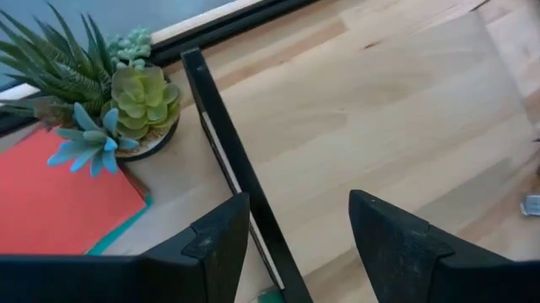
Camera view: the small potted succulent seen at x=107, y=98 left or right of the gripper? Left.
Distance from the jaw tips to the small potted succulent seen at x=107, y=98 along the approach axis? 13.7 centimeters.
